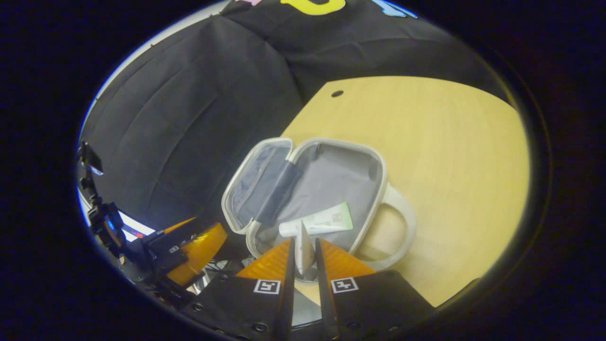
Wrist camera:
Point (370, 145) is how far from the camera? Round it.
31 cm
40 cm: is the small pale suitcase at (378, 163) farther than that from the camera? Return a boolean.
false
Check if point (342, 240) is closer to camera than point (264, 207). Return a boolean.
true
